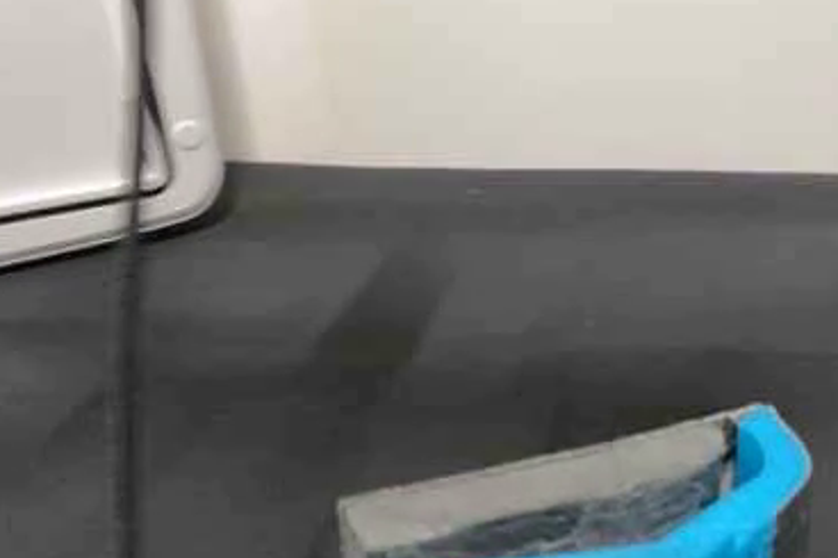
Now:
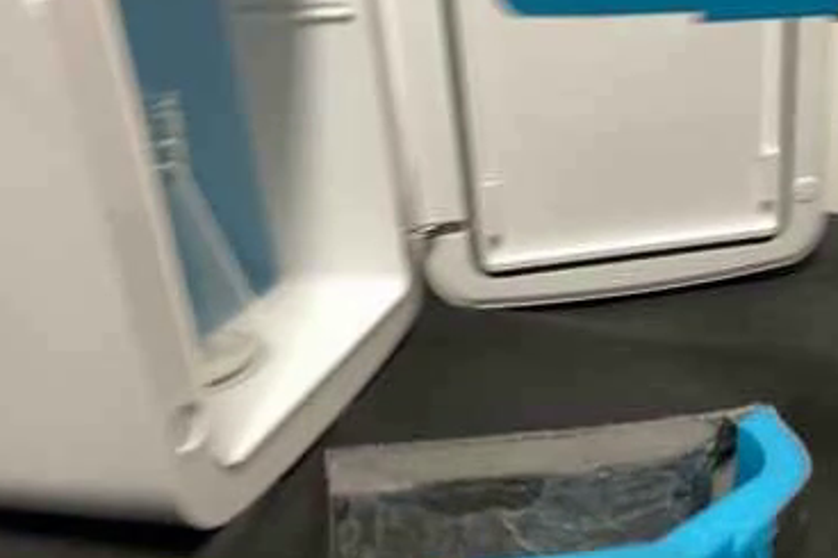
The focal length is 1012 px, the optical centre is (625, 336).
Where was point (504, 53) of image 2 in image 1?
out of view
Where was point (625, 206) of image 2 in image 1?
out of view
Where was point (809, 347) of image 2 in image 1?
[177, 306]
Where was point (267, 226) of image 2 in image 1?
out of view
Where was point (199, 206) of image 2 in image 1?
out of view
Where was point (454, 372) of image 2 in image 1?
out of view
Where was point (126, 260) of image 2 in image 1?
out of view
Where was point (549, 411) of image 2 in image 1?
out of view
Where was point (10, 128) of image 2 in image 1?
out of view
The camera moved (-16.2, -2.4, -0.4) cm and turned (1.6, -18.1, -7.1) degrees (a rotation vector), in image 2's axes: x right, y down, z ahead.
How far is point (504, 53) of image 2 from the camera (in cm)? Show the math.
Same point in image 1: out of view, so can't triangulate
Depth by eye ≈ 60.4 cm
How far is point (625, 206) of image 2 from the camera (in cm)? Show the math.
Same point in image 1: out of view, so can't triangulate
Depth by eye ≈ 66.0 cm
